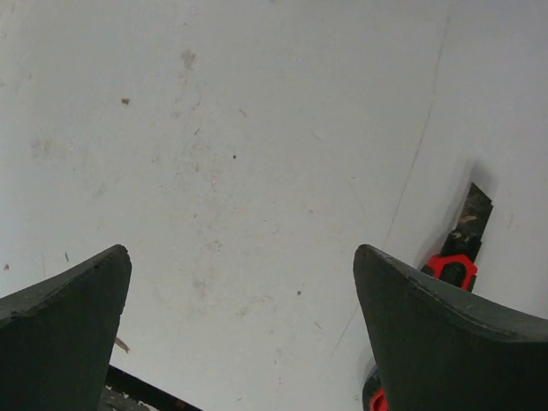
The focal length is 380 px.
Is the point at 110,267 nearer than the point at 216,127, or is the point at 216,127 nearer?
the point at 110,267

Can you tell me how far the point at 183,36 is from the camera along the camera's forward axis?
0.268m

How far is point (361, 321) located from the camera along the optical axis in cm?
28.2

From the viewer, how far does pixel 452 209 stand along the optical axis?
25.9 centimetres

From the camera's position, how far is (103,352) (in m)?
0.118

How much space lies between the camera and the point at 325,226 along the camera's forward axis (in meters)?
0.274

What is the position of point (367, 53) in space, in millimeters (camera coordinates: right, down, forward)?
(60, -98, 251)

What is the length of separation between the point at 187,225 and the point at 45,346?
21.0cm

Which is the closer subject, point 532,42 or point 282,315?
point 532,42

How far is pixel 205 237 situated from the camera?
0.955ft

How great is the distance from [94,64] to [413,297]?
286 mm

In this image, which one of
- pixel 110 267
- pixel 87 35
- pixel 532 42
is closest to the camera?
pixel 110 267

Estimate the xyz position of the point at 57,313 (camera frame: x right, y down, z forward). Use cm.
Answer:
(-5.3, 2.7, 8.9)

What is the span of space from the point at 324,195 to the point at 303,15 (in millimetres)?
121

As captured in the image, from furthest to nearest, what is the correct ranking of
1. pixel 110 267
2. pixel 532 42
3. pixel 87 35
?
pixel 87 35 > pixel 532 42 > pixel 110 267

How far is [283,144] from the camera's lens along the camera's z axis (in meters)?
0.270

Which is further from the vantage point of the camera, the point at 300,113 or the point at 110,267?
the point at 300,113

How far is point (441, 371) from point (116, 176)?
0.893 ft

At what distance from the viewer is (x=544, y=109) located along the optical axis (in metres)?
0.241

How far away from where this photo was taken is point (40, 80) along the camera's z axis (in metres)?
0.292

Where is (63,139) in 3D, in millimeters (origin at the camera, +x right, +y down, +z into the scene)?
(-173, -55, 298)

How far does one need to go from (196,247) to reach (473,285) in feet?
0.633

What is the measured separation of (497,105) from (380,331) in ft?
0.622
